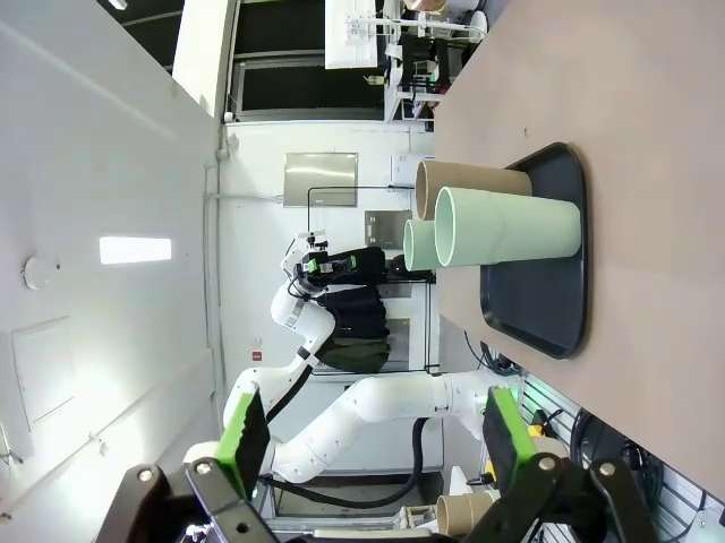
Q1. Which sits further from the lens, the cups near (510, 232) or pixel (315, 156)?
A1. pixel (315, 156)

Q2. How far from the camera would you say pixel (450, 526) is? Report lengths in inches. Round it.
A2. 24

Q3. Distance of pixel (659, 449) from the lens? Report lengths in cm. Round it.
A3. 27

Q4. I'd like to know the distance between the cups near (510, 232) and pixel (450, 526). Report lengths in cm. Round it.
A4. 52

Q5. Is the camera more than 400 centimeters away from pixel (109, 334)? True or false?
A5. false

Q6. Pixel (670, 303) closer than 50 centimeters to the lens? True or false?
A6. true

